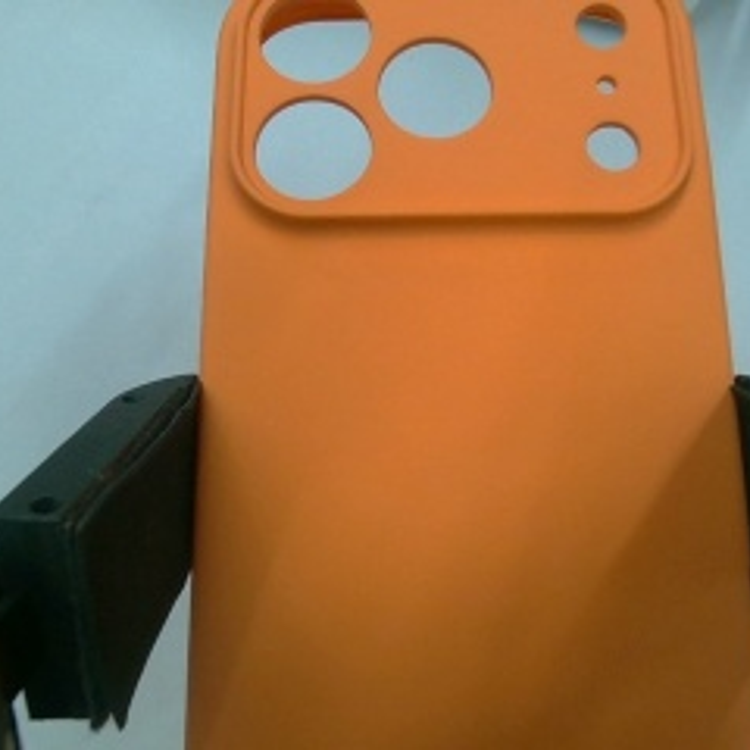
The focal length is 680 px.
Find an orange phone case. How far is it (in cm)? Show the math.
Position in the image: (476, 589)
Edge pixels: (204, 375), (729, 375)
Size in pixels = 729 - 204 = 525 px
Physical size ~ 6.7 cm
Distance = focal length * physical size / size in pixels = 680 * 6.7 / 525 = 8.7 cm
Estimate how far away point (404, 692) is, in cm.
7.8
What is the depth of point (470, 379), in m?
0.085
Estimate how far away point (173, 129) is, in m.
0.232
